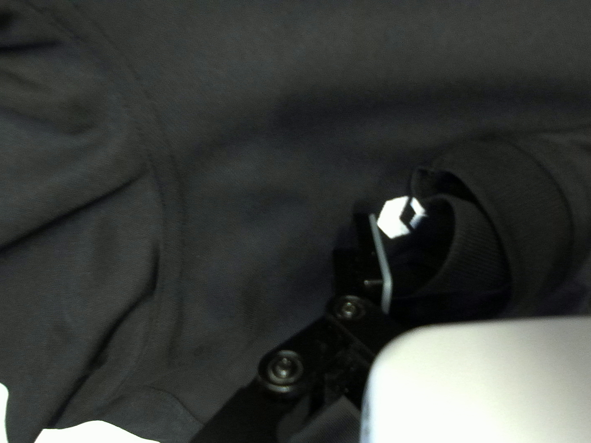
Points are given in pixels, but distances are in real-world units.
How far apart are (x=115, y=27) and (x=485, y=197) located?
0.439 feet

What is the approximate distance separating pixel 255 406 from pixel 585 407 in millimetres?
58

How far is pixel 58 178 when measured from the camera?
0.151 m

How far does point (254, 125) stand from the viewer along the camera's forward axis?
148 mm

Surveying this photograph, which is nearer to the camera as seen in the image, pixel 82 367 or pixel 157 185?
pixel 157 185

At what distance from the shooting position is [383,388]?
0.224 ft

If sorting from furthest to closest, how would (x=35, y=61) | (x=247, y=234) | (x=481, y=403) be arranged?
(x=247, y=234)
(x=35, y=61)
(x=481, y=403)

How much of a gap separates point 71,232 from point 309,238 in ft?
0.302

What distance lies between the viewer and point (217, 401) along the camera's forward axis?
0.790 ft

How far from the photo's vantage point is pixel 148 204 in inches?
6.46

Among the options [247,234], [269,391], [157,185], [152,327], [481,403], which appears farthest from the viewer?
[152,327]

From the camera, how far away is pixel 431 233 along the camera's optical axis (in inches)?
7.35

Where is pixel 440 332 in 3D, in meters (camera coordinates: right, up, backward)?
(0.026, -0.020, -0.075)

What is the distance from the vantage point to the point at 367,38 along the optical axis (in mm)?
135

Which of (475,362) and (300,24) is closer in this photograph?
(475,362)

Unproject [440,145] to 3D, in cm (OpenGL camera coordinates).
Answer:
(5.7, 3.0, -16.7)

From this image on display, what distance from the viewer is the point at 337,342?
0.097 metres

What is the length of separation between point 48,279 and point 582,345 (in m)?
0.183

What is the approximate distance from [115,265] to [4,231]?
3.9cm

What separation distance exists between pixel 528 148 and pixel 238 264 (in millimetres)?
129

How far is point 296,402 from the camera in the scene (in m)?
0.090

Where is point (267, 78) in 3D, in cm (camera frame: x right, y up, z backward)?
(-0.9, 4.5, -13.8)

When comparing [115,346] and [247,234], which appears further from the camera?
[115,346]
